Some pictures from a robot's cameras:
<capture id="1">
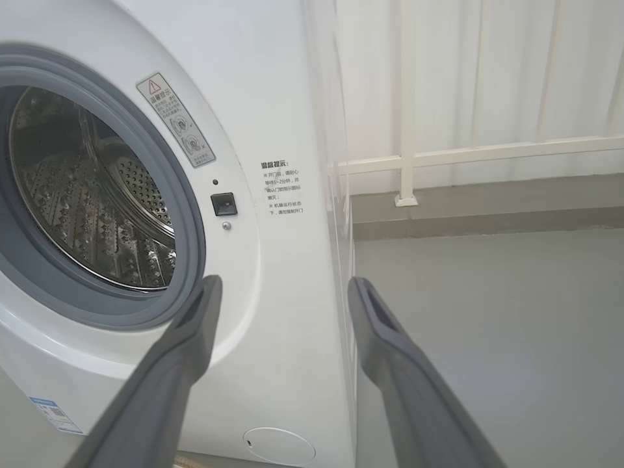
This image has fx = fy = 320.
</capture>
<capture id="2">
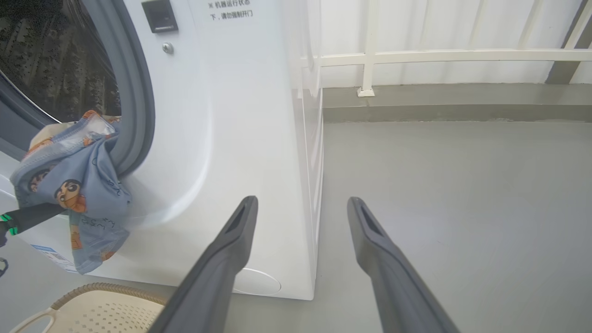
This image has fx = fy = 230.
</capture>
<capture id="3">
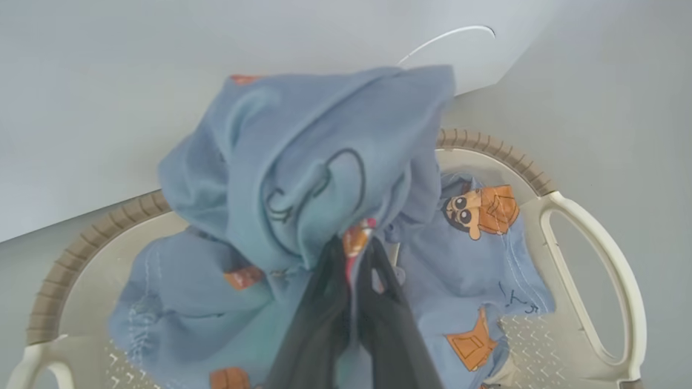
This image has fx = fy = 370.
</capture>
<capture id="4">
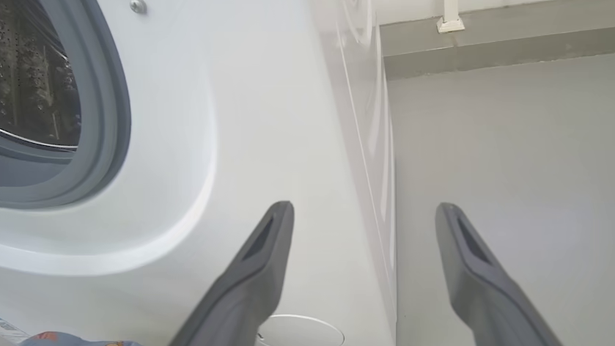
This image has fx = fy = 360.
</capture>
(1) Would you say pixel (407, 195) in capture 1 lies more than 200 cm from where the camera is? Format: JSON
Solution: {"result": false}
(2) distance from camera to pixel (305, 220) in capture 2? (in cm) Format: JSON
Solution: {"result_cm": 26.1}
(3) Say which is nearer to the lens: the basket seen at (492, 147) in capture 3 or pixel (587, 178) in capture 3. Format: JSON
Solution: {"result": "basket seen at (492, 147) in capture 3"}
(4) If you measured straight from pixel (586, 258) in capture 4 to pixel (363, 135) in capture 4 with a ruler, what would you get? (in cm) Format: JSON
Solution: {"result_cm": 40.8}
